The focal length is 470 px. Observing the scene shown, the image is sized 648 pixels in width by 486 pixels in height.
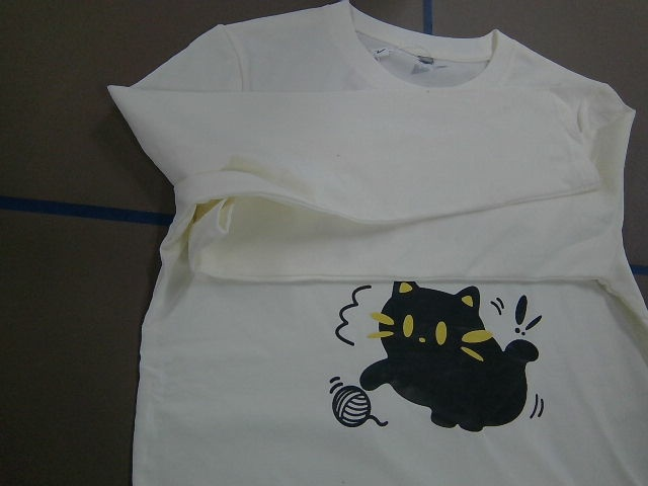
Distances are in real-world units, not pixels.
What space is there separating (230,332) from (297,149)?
6.67 inches

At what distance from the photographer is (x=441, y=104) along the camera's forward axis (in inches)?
18.49

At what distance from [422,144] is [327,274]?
0.537ft

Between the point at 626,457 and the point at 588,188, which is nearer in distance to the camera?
the point at 626,457

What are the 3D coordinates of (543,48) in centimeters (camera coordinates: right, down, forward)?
(24.3, -22.0, 52.3)

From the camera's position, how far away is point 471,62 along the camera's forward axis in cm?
49.2

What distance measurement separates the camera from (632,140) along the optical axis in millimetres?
523

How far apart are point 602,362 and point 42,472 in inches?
18.44

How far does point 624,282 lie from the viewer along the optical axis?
0.455 metres

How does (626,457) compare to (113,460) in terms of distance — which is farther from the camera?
(626,457)

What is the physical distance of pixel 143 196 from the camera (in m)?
0.376

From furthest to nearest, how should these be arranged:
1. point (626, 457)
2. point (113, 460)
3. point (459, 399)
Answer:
1. point (626, 457)
2. point (459, 399)
3. point (113, 460)

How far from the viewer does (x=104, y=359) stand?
34.0 cm

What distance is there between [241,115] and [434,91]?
19.6 cm

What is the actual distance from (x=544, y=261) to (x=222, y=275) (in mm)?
298

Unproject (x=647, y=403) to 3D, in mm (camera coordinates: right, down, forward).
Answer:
(304, 149, 441)

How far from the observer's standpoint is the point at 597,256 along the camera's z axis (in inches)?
18.21

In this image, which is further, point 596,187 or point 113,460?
point 596,187

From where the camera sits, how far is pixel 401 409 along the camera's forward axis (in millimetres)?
380

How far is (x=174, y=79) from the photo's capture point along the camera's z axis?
406 mm

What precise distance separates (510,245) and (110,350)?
1.159 feet

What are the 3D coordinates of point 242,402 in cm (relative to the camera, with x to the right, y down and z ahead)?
(-6.1, 11.7, 35.2)

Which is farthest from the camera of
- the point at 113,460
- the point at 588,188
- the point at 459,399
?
the point at 588,188
